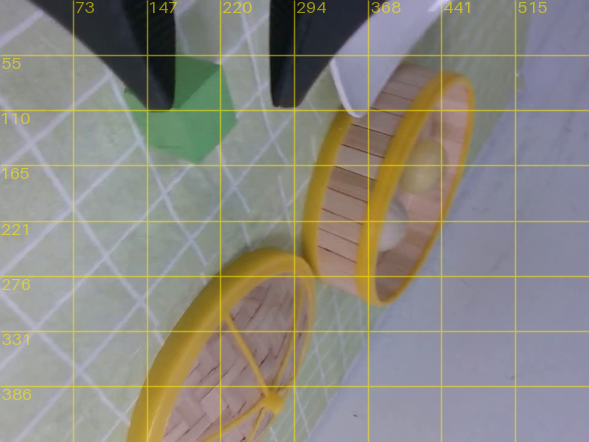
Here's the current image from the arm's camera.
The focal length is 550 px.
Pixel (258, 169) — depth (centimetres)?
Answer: Roughly 33.6 centimeters from the viewpoint.
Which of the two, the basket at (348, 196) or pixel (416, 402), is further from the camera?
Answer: Pixel (416, 402) is further away.
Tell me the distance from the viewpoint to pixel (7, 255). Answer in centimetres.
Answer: 21.1 centimeters.
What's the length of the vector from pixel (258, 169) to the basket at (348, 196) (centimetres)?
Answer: 6.9 centimeters or so.
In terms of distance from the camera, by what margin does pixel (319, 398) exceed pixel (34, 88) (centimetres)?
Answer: Pixel (319, 398) sits 41.1 centimeters further back.
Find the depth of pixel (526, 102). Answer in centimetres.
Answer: The depth is 80.4 centimeters.
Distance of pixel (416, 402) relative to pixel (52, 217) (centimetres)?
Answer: That's roughly 54.1 centimeters.
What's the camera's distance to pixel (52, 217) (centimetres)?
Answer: It's about 22.2 centimeters away.
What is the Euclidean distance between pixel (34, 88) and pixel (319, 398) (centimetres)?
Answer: Somewhere around 49.2 centimeters.
